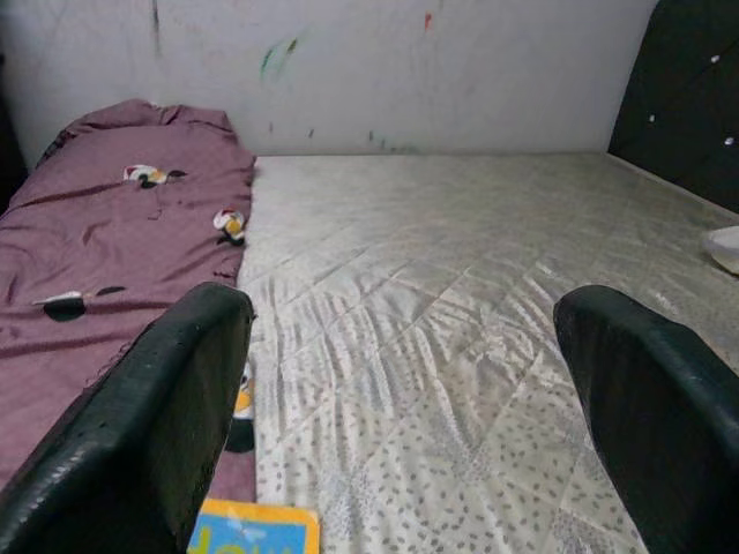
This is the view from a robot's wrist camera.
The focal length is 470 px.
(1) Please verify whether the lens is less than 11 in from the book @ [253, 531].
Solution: no
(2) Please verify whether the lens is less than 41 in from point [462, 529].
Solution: yes
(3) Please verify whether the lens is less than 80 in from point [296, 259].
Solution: yes
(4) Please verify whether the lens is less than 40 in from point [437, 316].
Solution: yes
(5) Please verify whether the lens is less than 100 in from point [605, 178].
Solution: yes
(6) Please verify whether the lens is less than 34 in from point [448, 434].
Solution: yes
